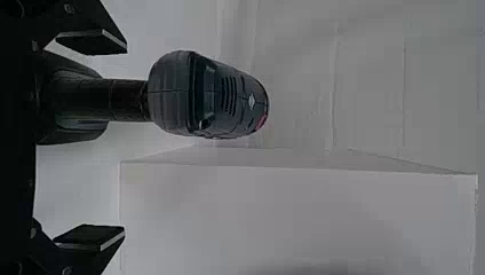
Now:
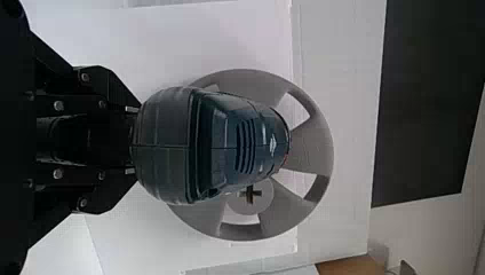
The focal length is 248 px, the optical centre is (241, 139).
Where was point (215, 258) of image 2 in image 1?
out of view
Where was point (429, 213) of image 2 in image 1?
out of view
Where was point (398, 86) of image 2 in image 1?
out of view
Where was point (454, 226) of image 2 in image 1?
out of view
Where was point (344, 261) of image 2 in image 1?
out of view
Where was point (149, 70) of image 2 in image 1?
[254, 246]
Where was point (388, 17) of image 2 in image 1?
out of view
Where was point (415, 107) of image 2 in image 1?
out of view
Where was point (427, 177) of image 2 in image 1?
out of view
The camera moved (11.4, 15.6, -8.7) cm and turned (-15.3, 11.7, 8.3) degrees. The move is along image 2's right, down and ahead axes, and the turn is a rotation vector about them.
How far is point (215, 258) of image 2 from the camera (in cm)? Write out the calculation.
Match in image 1: out of view, so can't triangulate
Estimated depth ~ 50.6 cm
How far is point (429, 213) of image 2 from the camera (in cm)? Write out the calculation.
Match in image 1: out of view, so can't triangulate
Estimated depth ~ 142.1 cm
